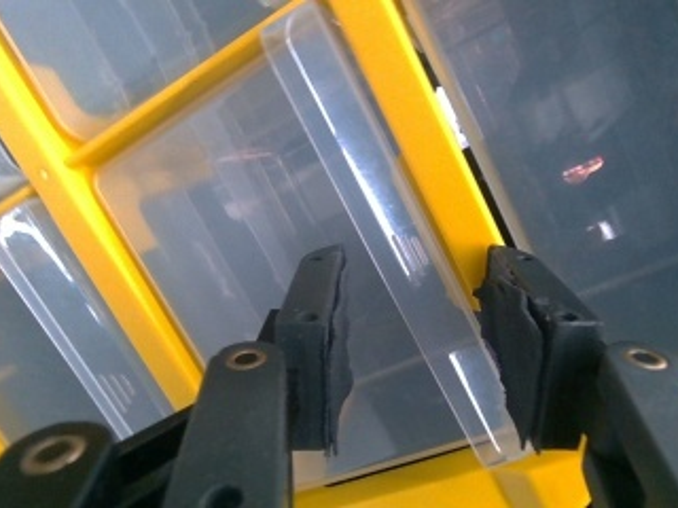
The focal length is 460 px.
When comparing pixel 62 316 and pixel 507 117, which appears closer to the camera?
pixel 507 117

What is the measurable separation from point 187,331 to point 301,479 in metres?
0.056

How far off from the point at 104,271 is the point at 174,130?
45 mm

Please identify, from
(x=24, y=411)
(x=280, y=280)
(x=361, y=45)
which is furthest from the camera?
(x=24, y=411)

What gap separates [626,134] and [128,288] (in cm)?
13.3

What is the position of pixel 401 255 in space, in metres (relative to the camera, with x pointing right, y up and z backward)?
(0.015, 0.000, -0.105)

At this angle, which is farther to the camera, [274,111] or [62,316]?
[62,316]

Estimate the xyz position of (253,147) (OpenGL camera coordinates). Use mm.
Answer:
(-21, 26, -115)

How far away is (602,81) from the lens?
98mm

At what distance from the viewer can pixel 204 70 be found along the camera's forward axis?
11.0 cm

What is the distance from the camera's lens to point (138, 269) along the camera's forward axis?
13.5 cm

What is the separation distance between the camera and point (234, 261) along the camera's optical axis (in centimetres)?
12.5

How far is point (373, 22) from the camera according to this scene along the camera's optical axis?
0.312 feet

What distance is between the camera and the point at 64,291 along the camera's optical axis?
135 millimetres

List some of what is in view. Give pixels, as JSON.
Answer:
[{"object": "clear drawer", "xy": [246, 212]}]

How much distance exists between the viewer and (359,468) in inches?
5.24

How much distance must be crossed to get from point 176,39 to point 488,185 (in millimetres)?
82

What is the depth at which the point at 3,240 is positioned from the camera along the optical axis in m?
0.134
